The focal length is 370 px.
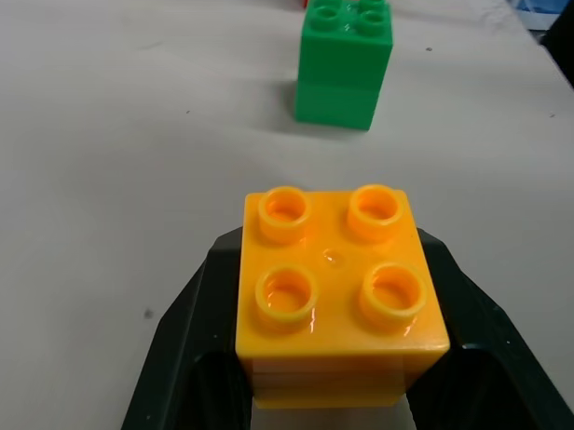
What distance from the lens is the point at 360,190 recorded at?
7.3 cm

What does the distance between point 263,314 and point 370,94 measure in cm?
10.8

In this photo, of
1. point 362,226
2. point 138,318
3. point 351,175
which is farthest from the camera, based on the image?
point 351,175

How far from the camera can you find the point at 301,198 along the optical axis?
0.239 ft

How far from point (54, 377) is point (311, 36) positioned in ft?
0.41

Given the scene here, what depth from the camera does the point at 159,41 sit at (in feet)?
0.62

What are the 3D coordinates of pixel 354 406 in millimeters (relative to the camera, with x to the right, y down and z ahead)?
(14, 40, 76)

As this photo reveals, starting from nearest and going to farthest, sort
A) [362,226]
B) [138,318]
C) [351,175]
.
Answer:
[362,226] < [138,318] < [351,175]

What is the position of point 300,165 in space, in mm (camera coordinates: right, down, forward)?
(5, -19, 140)

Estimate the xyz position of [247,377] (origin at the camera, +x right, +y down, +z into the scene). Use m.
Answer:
(-0.007, 0.029, 0.064)

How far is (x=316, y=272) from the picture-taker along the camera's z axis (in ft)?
0.22

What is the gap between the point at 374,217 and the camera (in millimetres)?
75

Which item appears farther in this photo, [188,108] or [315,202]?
[188,108]

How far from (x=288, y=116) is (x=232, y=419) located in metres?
0.12

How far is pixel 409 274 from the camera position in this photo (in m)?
0.06

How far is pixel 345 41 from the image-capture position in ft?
0.41

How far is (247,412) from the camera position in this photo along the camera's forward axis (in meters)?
0.07

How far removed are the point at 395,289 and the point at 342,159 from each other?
87mm

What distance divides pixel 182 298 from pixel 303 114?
0.10 meters

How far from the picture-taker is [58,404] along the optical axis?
0.08 m

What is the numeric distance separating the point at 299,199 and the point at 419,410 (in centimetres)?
4.7

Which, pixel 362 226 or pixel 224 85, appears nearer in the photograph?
pixel 362 226

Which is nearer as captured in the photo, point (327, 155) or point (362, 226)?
point (362, 226)
